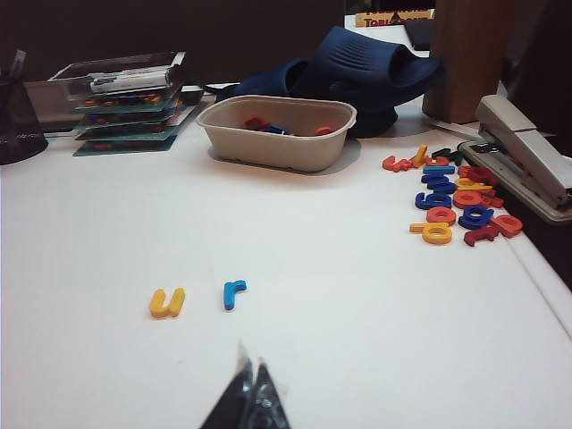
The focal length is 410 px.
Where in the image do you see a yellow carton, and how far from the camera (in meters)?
(394, 17), 1.140 meters

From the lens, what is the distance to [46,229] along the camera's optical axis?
40.0 centimetres

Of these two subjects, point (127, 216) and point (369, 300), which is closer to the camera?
point (369, 300)

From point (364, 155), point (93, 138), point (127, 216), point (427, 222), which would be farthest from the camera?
point (93, 138)

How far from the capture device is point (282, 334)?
0.890ft

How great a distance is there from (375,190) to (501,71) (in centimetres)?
28.9

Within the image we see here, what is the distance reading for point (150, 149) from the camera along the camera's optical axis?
1.788 feet

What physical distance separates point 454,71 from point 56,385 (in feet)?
1.67

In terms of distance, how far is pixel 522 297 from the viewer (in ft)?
0.93

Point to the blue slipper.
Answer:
(357, 64)

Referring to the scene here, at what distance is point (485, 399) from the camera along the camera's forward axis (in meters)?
0.22

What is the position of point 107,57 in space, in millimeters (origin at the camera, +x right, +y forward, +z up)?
(-303, 676, 257)

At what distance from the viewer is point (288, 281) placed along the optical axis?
1.028ft

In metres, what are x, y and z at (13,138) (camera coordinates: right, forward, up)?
(-0.366, 0.538, 0.098)

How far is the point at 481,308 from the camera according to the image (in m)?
0.28

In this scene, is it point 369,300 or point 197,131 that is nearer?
point 369,300

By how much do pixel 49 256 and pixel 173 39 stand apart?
43.6 centimetres

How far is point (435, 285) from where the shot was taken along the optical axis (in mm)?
299

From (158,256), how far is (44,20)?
526 mm
